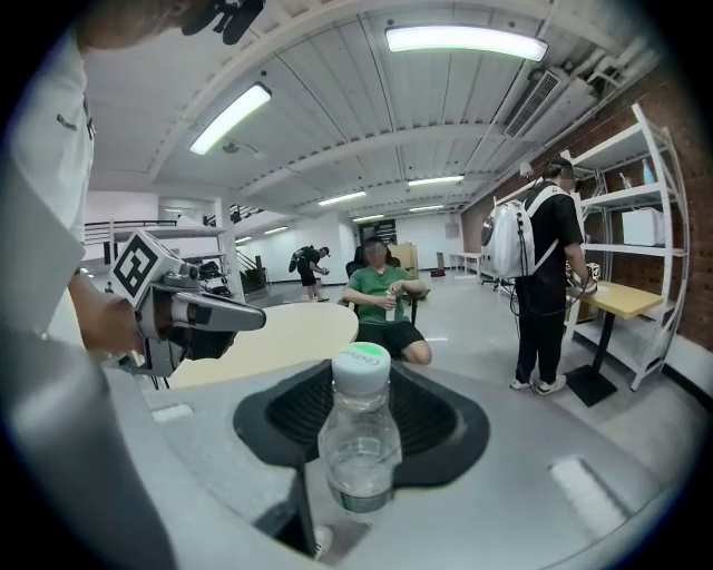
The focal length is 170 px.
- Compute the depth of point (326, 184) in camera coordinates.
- 3.51 metres
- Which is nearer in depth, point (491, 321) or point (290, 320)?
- Point (290, 320)
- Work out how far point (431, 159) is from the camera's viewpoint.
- 2.77 metres
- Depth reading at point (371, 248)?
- 1.34 metres
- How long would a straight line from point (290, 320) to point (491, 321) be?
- 2.41 metres
